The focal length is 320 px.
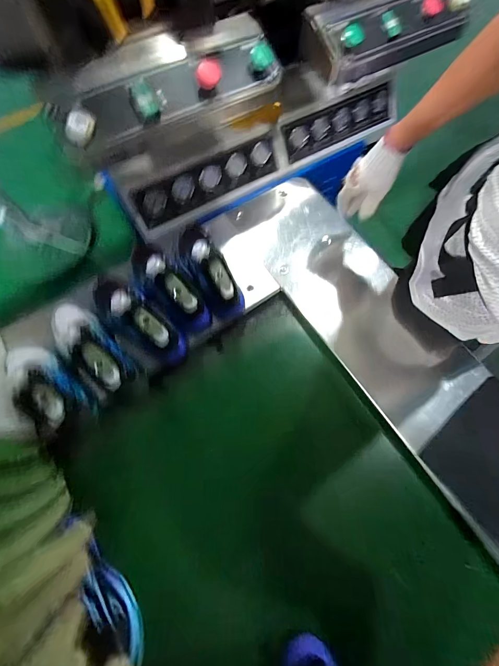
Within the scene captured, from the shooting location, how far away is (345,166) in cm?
98.1

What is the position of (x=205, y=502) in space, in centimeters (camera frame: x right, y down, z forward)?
(-8.3, 32.1, 68.1)

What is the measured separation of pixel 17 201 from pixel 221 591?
1.385m

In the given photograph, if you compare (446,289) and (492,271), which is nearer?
(492,271)

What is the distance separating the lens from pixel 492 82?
0.351 m

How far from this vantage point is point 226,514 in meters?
0.671

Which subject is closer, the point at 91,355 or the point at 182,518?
the point at 91,355

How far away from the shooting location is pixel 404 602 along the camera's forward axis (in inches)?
21.65

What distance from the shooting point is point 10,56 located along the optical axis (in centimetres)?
62.5

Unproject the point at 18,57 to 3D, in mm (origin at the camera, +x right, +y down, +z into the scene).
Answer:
(-489, -593, 610)

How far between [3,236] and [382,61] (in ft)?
4.607

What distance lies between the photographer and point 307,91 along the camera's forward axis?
33.48 inches

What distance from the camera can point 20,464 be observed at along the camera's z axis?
1.725 feet

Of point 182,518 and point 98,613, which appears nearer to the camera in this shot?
point 98,613

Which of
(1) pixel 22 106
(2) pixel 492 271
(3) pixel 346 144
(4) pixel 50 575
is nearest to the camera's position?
(2) pixel 492 271

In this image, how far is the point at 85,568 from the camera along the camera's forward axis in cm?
51.9

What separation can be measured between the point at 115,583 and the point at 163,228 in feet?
2.320

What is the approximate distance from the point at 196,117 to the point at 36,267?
113.7cm

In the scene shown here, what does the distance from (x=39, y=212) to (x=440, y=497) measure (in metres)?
1.553

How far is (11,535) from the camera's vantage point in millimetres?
462

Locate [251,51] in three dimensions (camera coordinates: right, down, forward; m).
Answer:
(0.004, -0.536, 0.523)

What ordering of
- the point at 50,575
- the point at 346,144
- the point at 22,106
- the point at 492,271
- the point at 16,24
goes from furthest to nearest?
the point at 22,106, the point at 346,144, the point at 16,24, the point at 50,575, the point at 492,271

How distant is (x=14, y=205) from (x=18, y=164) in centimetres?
15.5
